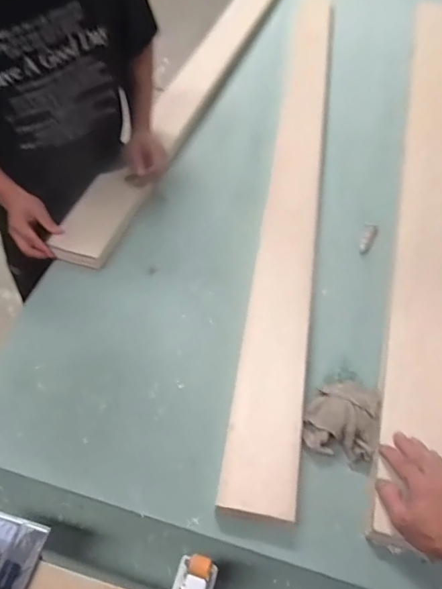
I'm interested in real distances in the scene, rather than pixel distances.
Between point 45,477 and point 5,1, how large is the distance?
2.579ft

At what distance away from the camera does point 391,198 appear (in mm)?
1072

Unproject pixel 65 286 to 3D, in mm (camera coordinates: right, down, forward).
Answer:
(-300, -11, 887)

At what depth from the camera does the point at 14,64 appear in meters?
0.908

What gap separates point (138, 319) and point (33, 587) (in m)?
0.466

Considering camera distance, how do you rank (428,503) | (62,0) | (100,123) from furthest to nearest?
(100,123) → (62,0) → (428,503)

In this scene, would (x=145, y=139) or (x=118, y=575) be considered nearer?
(x=118, y=575)

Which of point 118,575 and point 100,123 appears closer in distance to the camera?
point 118,575

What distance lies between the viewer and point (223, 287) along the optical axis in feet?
3.054

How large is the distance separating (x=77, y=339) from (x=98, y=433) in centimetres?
18.7

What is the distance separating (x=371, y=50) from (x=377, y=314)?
1.350 metres

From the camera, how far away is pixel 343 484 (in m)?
0.682

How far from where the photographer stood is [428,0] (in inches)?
72.47

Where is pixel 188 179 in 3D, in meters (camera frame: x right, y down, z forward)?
(-0.082, -0.261, 1.165)

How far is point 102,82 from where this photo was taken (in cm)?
100.0

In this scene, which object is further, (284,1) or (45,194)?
(284,1)

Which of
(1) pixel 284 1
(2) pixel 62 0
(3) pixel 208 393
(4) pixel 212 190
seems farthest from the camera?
(1) pixel 284 1

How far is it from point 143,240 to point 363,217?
0.473m

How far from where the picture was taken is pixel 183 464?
27.20 inches

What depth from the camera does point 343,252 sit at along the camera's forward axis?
1025mm

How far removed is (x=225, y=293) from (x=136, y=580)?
1.755 ft

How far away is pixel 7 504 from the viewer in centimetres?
68.0

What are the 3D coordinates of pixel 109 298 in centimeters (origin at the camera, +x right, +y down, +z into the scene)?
(-21.1, 1.1, 87.1)
